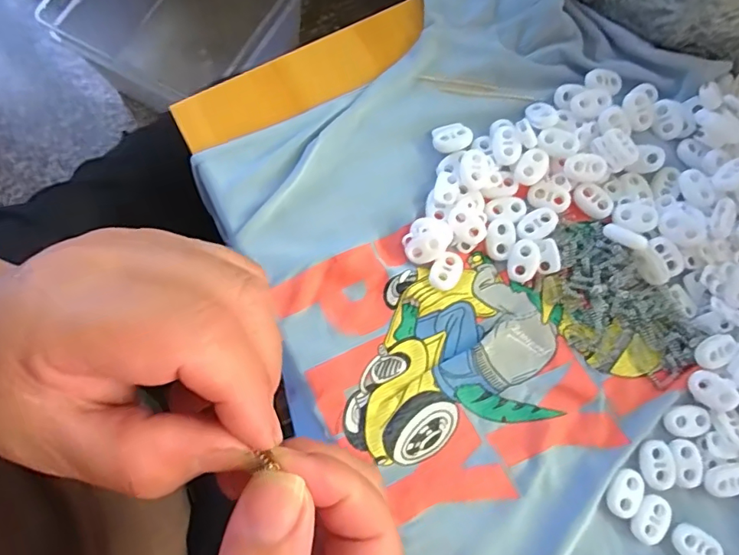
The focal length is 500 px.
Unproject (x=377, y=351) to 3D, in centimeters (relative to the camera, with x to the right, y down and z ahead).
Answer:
(0.4, 3.8, 25.4)

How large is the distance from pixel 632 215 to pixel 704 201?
0.132 ft

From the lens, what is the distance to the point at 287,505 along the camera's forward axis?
0.424 feet

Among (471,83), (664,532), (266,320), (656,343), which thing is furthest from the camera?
(471,83)

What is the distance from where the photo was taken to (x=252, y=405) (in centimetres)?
13.0

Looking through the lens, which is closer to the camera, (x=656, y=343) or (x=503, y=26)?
(x=656, y=343)

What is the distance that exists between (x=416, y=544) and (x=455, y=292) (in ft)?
0.399

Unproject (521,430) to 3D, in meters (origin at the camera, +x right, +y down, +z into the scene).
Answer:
(0.075, 0.076, 0.246)

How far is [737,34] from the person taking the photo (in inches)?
10.63

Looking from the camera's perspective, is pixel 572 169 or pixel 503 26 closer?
pixel 572 169

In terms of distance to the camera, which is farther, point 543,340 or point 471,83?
point 471,83

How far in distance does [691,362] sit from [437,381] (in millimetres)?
129

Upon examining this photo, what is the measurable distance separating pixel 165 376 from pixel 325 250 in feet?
0.490

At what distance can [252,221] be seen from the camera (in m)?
0.266

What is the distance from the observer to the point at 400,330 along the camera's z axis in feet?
0.842

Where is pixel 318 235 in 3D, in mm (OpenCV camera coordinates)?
(-27, -22, 264)

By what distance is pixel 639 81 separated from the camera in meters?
0.289

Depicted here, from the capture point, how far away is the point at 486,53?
29.5cm

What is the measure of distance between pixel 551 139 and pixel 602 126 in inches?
1.23

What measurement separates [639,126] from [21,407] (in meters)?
0.310

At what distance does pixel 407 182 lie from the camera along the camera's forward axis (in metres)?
0.274

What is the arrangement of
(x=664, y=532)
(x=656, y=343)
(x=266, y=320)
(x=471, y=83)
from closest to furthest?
(x=266, y=320), (x=664, y=532), (x=656, y=343), (x=471, y=83)

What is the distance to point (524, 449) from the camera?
24.3 centimetres
